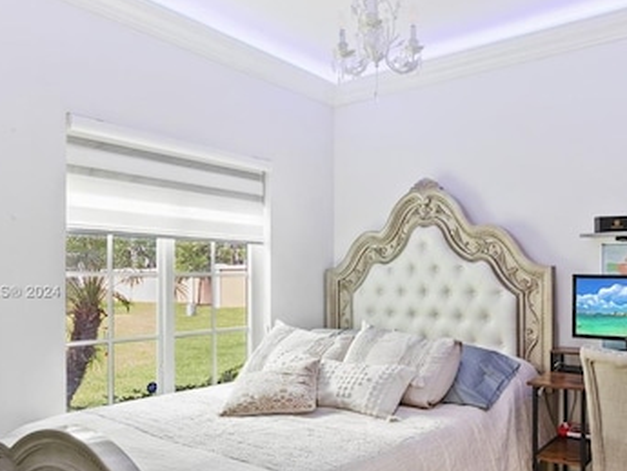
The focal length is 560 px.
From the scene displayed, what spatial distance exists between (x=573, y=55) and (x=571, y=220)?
0.94 meters

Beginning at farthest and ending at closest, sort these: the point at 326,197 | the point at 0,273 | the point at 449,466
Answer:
the point at 326,197 > the point at 0,273 > the point at 449,466

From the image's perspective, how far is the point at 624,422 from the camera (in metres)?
2.09

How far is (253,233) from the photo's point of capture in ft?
12.2

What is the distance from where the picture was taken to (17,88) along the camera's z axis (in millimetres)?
2756

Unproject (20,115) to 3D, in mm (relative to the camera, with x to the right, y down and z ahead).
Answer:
(-1234, -500, 2755)

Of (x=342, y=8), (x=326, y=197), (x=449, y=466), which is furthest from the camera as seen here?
(x=326, y=197)

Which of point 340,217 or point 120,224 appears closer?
point 120,224

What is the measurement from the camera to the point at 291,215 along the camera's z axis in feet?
12.8

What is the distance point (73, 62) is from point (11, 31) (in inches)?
10.1

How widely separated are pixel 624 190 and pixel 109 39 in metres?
2.75

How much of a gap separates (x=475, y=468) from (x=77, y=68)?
8.54 feet

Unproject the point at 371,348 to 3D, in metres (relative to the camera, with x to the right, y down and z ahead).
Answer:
(0.32, 0.61, 2.97)

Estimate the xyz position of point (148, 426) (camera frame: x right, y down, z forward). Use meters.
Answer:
(-0.67, 0.80, 2.40)

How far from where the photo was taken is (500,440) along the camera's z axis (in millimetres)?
2463

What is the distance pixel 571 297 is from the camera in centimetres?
294

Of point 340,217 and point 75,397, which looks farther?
point 340,217

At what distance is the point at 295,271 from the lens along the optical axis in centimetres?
389

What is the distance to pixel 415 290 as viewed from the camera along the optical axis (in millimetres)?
3527

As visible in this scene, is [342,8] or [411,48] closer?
[411,48]

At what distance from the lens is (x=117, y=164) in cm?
307

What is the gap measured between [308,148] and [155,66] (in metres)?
1.17

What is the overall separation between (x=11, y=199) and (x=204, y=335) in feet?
4.12
